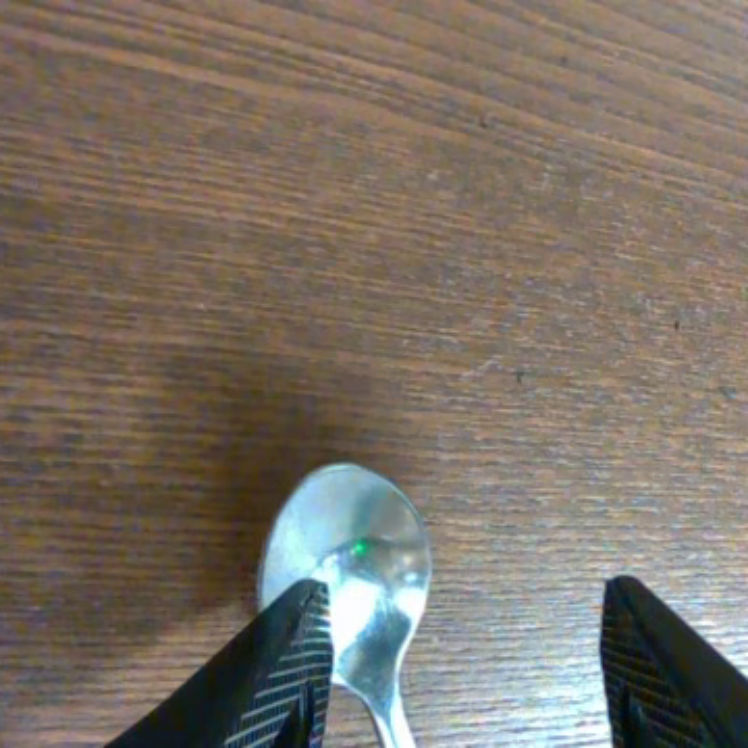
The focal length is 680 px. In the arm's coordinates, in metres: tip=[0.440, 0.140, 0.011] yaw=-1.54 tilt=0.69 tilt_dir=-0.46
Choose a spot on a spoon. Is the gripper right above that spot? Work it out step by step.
Spoon: pixel (350, 566)
Going straight down, the gripper lands at: (435, 598)
Offset right in the picture: about -0.015 m
Offset up in the picture: about 0.006 m
Picture right, in the arm's axes = (cos(yaw), sin(yaw)) = (cos(-1.54), sin(-1.54)) = (0.031, -1.000)
Picture up, in the arm's axes = (-sin(yaw), cos(yaw)) = (1.000, 0.031)
Move = offset right * picture right + offset up * picture up = -0.015 * (0.031, -1.000) + 0.006 * (1.000, 0.031) = (0.006, 0.015) m
New position = tip + move = (0.440, 0.140) + (0.006, 0.015) = (0.446, 0.155) m
Length of the move = sqrt(0.006^2 + 0.015^2) = 0.016 m
Lined up (within 0.02 m)? 0.016 < 0.02, so yes
